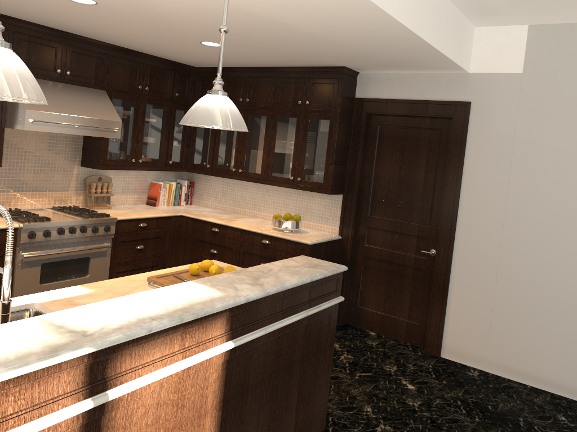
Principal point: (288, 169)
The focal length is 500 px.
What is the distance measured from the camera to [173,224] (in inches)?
215

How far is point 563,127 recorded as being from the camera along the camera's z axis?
4.03 meters

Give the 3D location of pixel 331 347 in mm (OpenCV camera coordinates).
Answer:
(250, 1054, 2927)

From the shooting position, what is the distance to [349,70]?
4.89 meters

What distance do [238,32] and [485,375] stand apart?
3511mm

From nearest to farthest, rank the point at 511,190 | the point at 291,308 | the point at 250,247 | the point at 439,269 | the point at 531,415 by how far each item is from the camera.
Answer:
the point at 291,308 < the point at 531,415 < the point at 511,190 < the point at 439,269 < the point at 250,247

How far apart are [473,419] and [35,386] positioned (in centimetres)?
310

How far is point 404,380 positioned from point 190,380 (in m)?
2.56

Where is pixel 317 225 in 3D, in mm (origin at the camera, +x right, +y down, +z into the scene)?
(308, 598, 5281)

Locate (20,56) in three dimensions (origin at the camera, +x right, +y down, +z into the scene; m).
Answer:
(-2.27, -0.96, 4.22)

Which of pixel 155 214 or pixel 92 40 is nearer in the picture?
pixel 92 40

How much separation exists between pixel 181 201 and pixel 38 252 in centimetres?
210

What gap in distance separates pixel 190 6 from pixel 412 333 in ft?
11.7

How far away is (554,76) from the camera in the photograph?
408 centimetres

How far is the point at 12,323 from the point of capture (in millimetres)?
1608

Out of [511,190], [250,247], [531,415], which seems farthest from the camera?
[250,247]

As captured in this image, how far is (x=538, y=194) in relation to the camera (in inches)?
162

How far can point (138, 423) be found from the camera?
175cm

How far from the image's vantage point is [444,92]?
4.57 m

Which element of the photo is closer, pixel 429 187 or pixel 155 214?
pixel 429 187

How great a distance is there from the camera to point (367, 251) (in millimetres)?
5050

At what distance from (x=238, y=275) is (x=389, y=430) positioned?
1653mm

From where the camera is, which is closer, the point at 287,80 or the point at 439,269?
the point at 439,269
